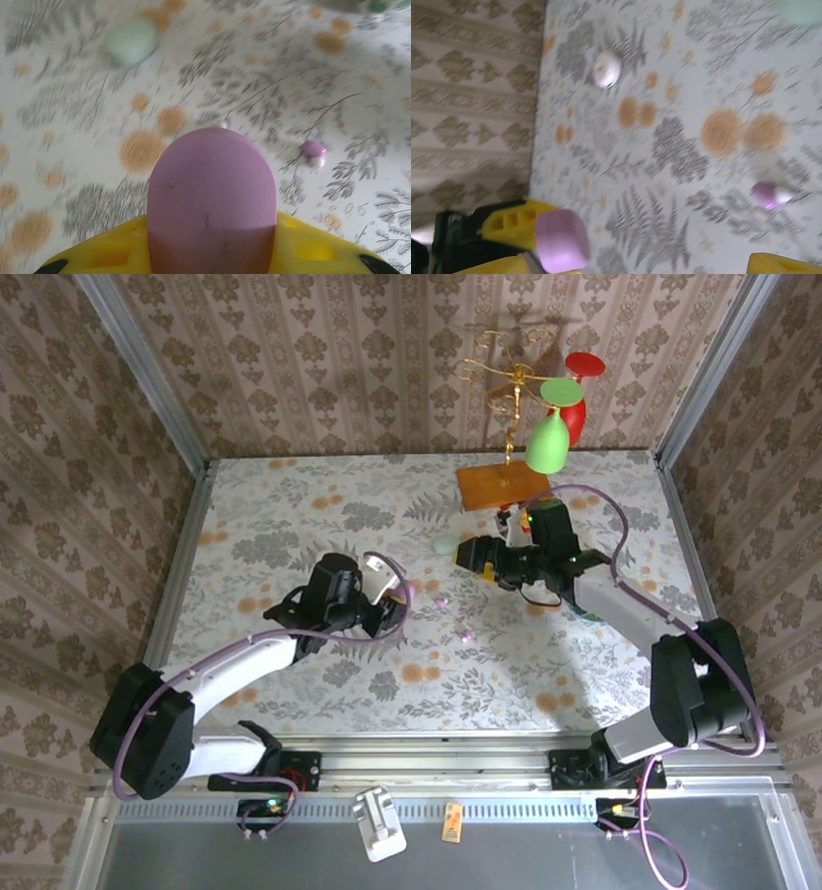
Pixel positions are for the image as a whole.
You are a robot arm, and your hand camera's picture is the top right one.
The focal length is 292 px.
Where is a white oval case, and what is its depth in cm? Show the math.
Pixel: (607, 68)
Edges: (607, 50), (607, 87)
Size in the image = 87 − 50 = 37 px
Actual size ≈ 4.7 cm
Distance = focal length × actual size / size in the image = 292 × 4.7 / 37 = 37.1 cm
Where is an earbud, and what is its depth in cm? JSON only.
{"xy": [771, 195], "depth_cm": 20.8}
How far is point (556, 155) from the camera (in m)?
0.556
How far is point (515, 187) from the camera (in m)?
0.740
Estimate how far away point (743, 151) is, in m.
0.240
